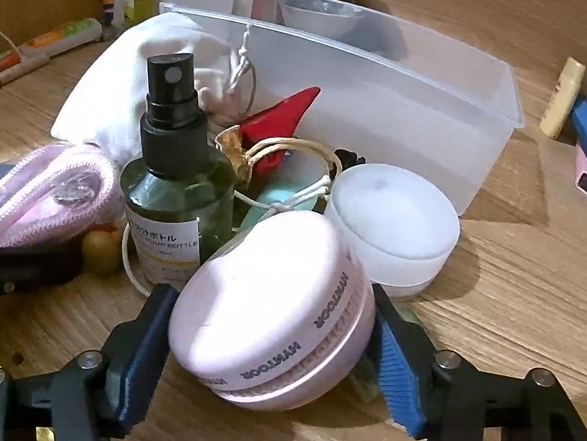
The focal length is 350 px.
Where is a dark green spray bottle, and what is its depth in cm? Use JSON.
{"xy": [179, 187], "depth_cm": 10.8}
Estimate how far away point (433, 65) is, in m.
0.281
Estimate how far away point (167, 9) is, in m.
0.224
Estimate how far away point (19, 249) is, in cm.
11.0
